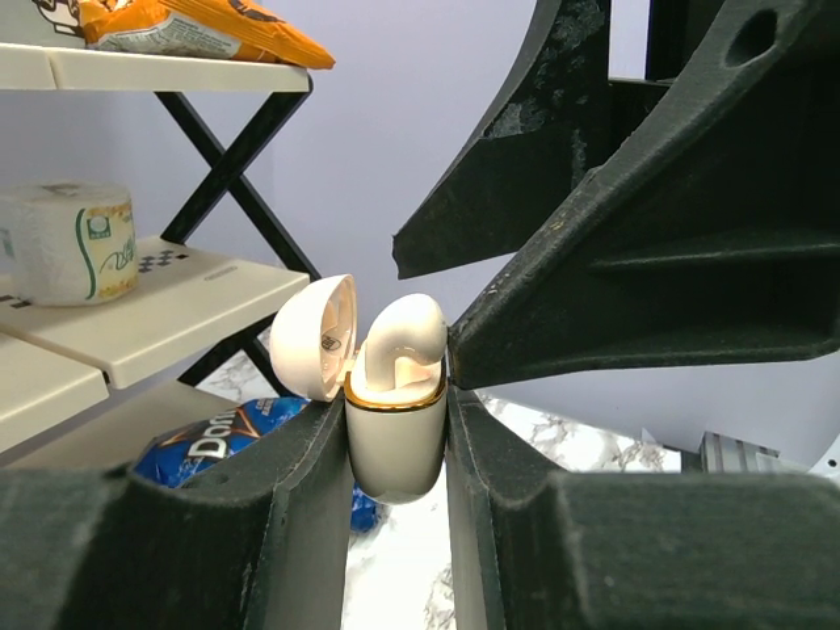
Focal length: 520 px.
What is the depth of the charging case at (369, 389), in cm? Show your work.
Real span: about 3.3 cm
Endpoints: (289, 389), (445, 389)
Span in the image = 445 - 289 = 156 px
Depth = focal length * real span / span in the image = 520 * 3.3 / 156 = 11.0 cm
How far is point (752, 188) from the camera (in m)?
0.101
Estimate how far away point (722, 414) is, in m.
0.702
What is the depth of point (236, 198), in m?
0.576
